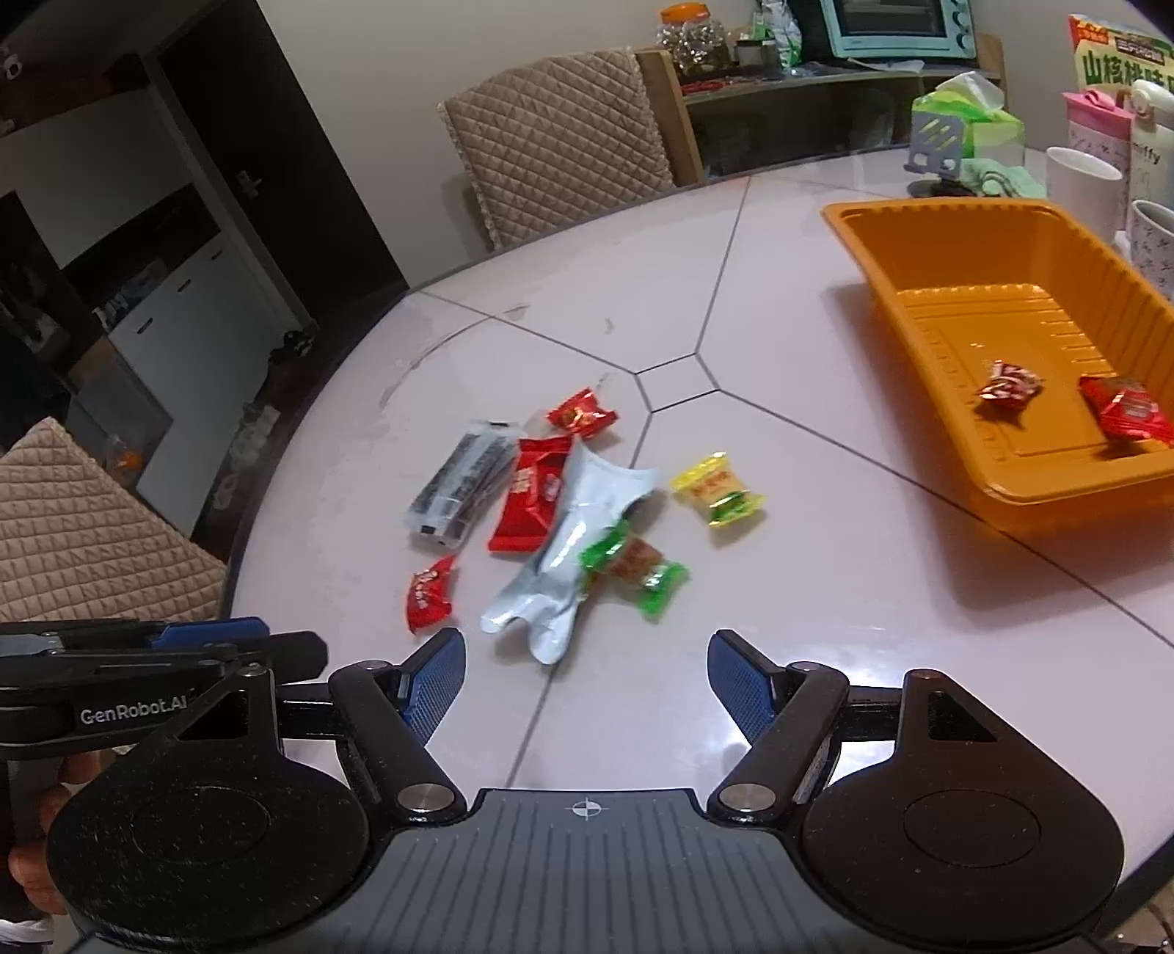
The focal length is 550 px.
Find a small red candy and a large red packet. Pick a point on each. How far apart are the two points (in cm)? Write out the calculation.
Small red candy: at (580, 415), depth ~ 32.5 cm
Large red packet: at (536, 485), depth ~ 28.6 cm
Gap across the image ~ 4.9 cm
Depth gap = 32.5 - 28.6 = 3.9 cm
Distance = sqrt(gap across the image**2 + depth gap**2) = sqrt(4.9**2 + 3.9**2) = 6.3 cm
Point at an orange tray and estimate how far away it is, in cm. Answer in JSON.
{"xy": [976, 282], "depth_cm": 31.5}
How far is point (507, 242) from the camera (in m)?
1.126
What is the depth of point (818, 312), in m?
0.356
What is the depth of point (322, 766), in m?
0.237
